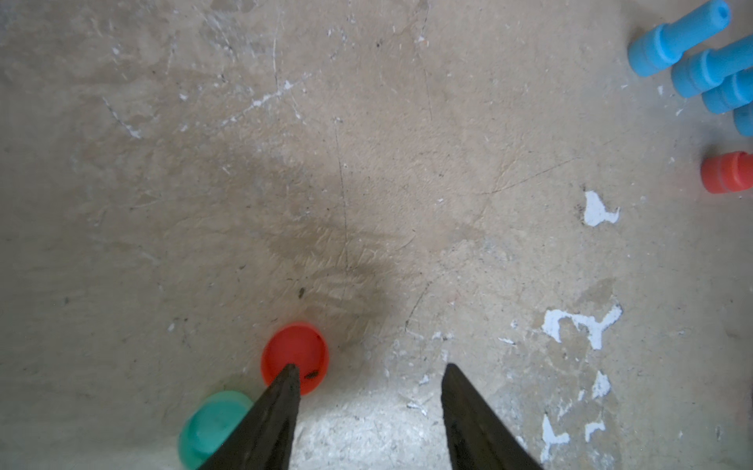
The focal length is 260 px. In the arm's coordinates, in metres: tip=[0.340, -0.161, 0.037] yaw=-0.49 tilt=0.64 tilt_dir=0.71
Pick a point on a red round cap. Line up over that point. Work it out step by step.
Red round cap: at (296, 345)
Spot straight below the gripper: (358, 356)
Gap right in the picture ≈ -0.027 m
Gap up in the picture ≈ 0.008 m
Picture right, in the arm's axes = (cos(yaw), sin(yaw)) = (cos(-0.49), sin(-0.49)) = (0.882, -0.471)
Picture up, in the arm's axes = (-sin(yaw), cos(yaw)) = (0.471, 0.882)
Move = gap right × picture right + gap up × picture up = -0.027 × (0.882, -0.471) + 0.008 × (0.471, 0.882) = (-0.020, 0.020) m
Goal = tip + move = (0.340, -0.161) + (-0.020, 0.020) = (0.320, -0.141) m
Length of the move = √((-0.020)² + 0.020²) = 0.028 m
Lined up before moving (within 0.02 m)? 0.028 ≥ 0.02, so no
